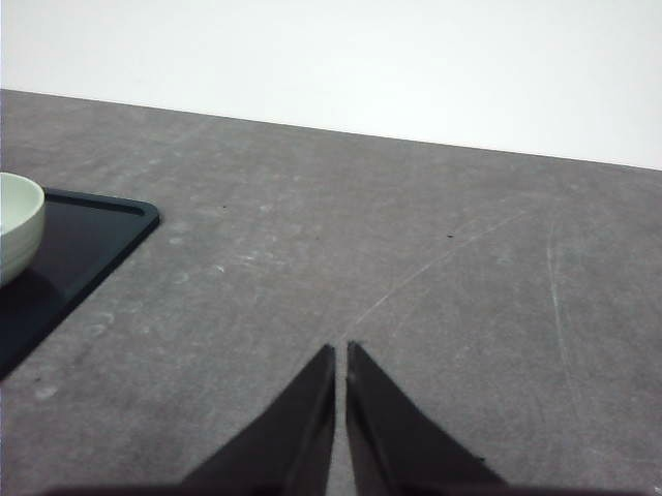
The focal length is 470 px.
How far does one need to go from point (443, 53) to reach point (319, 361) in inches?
24.66

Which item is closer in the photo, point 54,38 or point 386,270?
point 386,270

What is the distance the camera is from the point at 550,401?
290 millimetres

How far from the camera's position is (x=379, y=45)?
2.131 feet

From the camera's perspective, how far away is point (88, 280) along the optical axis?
33.5 cm

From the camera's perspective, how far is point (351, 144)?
0.673m

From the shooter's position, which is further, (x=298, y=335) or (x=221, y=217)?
(x=221, y=217)

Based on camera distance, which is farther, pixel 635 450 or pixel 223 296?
pixel 223 296

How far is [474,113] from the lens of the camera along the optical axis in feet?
2.238

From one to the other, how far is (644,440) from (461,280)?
0.168m

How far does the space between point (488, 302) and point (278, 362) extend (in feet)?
0.582

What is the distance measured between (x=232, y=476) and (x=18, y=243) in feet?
0.956

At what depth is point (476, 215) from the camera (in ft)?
1.660

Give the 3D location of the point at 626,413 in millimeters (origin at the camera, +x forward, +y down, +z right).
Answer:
(288, 103, 176)

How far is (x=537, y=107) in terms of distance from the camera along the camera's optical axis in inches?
26.37

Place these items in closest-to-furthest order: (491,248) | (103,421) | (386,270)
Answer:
(103,421) < (386,270) < (491,248)

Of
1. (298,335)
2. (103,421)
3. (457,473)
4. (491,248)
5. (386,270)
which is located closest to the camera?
(457,473)

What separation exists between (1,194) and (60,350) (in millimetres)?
142

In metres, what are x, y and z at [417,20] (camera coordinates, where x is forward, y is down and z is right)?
(0.629, -0.304, 0.103)

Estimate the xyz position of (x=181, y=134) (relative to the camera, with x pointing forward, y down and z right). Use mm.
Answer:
(634, -152, -214)

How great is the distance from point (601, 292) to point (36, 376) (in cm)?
41.7

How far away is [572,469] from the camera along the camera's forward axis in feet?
0.824

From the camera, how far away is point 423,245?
44.2 cm
